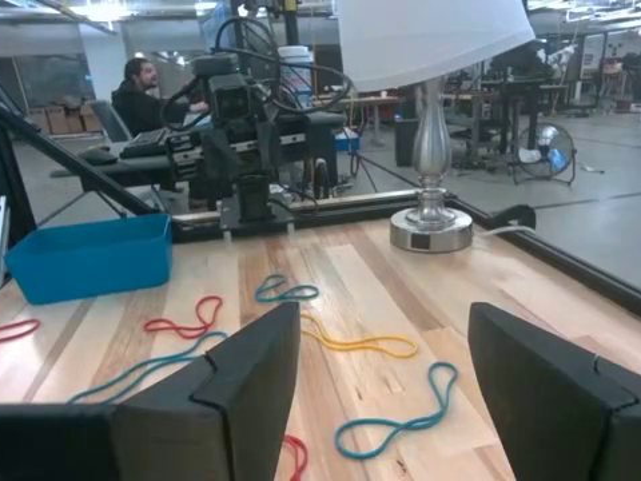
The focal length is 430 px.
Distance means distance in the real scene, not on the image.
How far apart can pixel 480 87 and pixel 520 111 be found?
486 millimetres

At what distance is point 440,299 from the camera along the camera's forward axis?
49.6cm

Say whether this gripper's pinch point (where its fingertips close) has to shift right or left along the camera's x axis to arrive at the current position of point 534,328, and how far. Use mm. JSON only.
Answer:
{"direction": "right", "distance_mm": 27}

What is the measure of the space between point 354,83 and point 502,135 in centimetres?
431.6

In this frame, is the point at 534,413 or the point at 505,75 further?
the point at 505,75

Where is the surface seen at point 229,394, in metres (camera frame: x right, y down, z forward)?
(-0.013, 0.022, 0.062)

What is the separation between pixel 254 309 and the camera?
50.5cm

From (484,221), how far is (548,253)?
140 millimetres

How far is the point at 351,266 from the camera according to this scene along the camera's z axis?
600mm

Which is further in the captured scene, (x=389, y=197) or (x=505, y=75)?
(x=505, y=75)

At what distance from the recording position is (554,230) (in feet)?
9.872

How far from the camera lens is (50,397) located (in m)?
0.384

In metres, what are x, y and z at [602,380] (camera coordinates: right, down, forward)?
(0.044, 0.022, 0.064)

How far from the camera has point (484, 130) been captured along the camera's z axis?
177.98 inches

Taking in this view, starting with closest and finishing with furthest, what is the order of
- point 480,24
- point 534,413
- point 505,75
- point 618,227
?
point 534,413 < point 480,24 < point 618,227 < point 505,75

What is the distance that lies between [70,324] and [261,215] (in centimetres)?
34.1

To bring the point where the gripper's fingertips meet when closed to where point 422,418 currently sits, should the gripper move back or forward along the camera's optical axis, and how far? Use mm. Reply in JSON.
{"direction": "forward", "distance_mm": 215}

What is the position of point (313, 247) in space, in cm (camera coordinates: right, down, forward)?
(-1.0, 1.1, 67.7)

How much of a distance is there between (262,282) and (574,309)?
1.220ft

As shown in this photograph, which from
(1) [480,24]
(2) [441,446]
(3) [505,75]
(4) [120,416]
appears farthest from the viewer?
(3) [505,75]

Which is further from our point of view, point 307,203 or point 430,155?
point 307,203

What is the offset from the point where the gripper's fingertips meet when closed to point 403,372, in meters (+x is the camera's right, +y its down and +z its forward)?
(0.057, 0.097, 0.271)

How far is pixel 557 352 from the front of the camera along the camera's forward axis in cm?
7.4

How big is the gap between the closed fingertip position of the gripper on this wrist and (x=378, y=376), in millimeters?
288

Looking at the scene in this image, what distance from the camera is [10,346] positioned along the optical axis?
0.467 m

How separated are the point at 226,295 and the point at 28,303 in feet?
0.820

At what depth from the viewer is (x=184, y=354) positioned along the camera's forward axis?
1.413 ft
